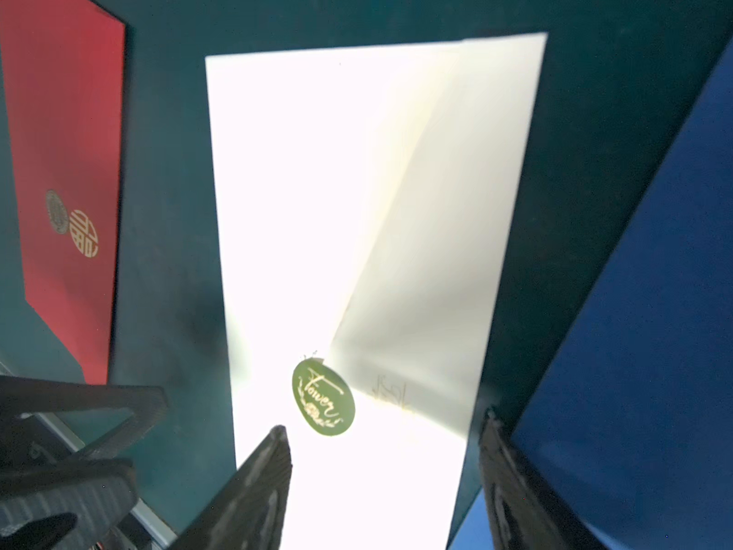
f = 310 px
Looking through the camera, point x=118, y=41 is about 13.2 cm away.
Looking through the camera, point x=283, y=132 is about 10.3 cm away.
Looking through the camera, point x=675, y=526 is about 7.4 cm away.
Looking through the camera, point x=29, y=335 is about 28.1 cm away.
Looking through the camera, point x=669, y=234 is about 6.2 cm away.
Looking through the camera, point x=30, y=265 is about 24.0 cm away.
